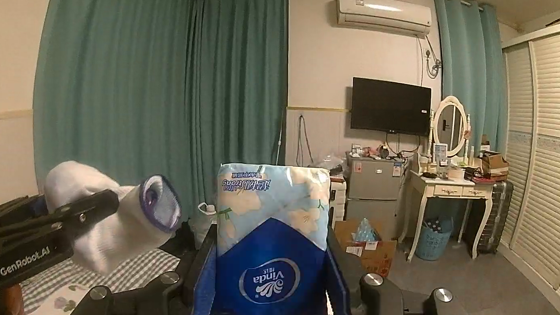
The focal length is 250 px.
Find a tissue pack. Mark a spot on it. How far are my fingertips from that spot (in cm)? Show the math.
Where the fingertips would meet: at (273, 235), depth ≈ 12.9 cm
Tissue pack: at (272, 209), depth ≈ 10.1 cm
Forward = object depth - fingertip depth = 10.1 - 12.9 = -2.8 cm
Right of the fingertips ≈ -0.1 cm
Down from the fingertips ≈ -1.9 cm
Total distance = sqrt(forward^2 + right^2 + down^2) = sqrt((-2.8)^2 + (-0.1)^2 + (-1.9)^2) = 3.4 cm
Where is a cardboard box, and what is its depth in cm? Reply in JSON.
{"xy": [377, 255], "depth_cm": 145.0}
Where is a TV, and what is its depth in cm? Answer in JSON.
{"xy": [382, 104], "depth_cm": 189.4}
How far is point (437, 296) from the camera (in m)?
0.061
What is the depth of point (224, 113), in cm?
228.2
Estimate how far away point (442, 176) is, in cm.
165.3
